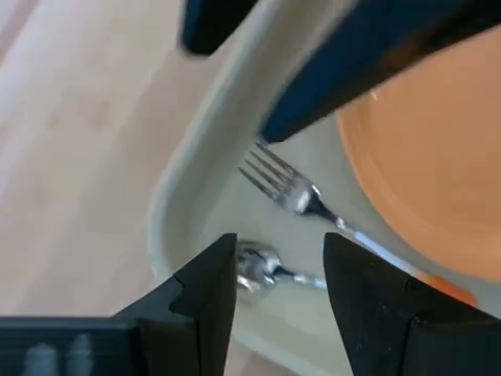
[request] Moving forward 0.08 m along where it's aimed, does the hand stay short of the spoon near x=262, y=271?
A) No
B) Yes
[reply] B)
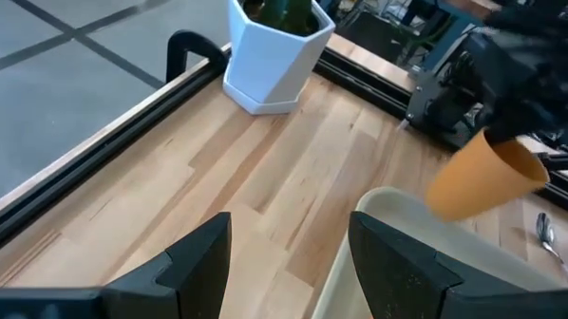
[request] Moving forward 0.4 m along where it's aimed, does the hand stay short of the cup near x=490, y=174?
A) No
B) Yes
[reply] A)
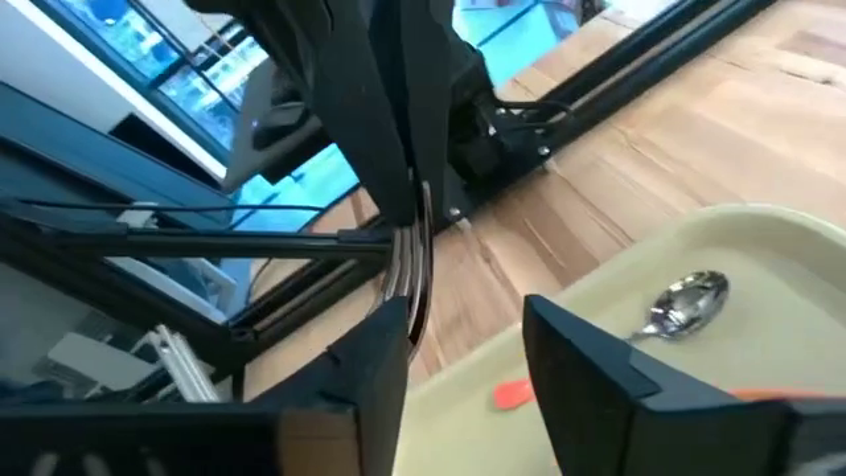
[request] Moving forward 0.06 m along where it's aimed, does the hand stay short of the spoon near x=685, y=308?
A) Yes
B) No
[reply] A)
